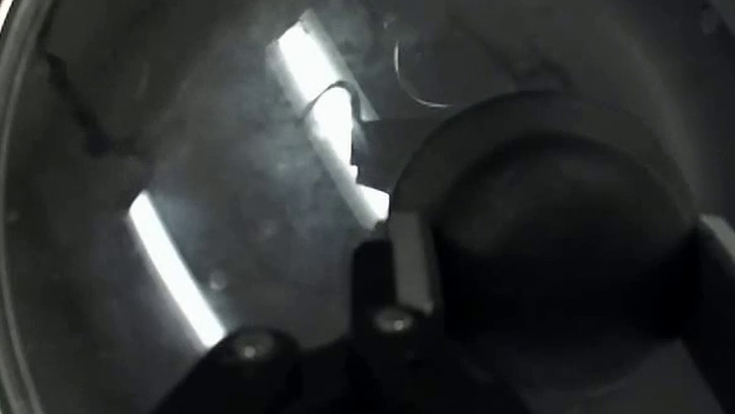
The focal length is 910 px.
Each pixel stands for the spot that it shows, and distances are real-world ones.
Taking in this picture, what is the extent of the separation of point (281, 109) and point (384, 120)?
0.95 inches

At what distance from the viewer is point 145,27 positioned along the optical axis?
0.213m

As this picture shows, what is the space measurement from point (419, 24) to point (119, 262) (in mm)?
89

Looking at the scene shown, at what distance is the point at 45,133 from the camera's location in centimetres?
21.4

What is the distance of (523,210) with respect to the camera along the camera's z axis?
0.148 m

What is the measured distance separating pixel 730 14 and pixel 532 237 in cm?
9.3

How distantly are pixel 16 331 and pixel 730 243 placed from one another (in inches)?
6.18

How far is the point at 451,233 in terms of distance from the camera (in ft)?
0.498

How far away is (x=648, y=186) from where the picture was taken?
5.86 inches

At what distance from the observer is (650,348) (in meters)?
0.154

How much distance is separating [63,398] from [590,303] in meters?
0.129

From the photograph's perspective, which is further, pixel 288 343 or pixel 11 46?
pixel 11 46

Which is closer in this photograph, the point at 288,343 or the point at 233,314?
the point at 288,343

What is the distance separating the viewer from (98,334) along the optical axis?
21.6 cm

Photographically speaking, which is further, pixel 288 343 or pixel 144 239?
pixel 144 239

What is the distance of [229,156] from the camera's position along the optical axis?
8.33 inches

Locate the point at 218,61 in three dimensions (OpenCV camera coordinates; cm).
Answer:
(-3.5, -3.4, 21.2)

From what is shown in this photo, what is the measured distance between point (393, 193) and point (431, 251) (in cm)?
2.0

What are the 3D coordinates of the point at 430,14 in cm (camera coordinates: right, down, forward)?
(1.4, -4.4, 20.6)

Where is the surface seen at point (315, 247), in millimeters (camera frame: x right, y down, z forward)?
(-12, 9, 210)

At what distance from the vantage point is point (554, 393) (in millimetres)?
156
